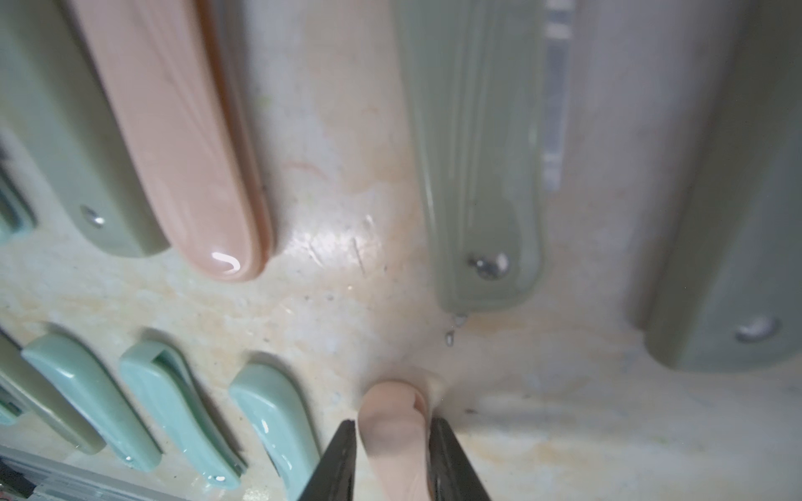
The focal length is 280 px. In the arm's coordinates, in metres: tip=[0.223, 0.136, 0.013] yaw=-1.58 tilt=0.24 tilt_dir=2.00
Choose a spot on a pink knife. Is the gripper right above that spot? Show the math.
Pink knife: pixel (385, 403)
Where the gripper would land: (397, 425)
Gap right in the picture ≈ -0.003 m
Gap up in the picture ≈ 0.014 m
Picture right, in the arm's axes = (cos(yaw), sin(yaw)) = (cos(-1.58), sin(-1.58)) = (-0.009, -1.000)
Picture up, in the arm's axes = (-sin(yaw), cos(yaw)) = (1.000, -0.009)
Move = gap right * picture right + gap up * picture up = -0.003 * (-0.009, -1.000) + 0.014 * (1.000, -0.009) = (0.014, 0.003) m
New position = tip + move = (0.223, 0.136) + (0.014, 0.003) = (0.237, 0.139) m
Distance to move = sqrt(0.014^2 + 0.003^2) = 0.014 m
Lined up (within 0.02 m)? 0.014 < 0.02, so yes
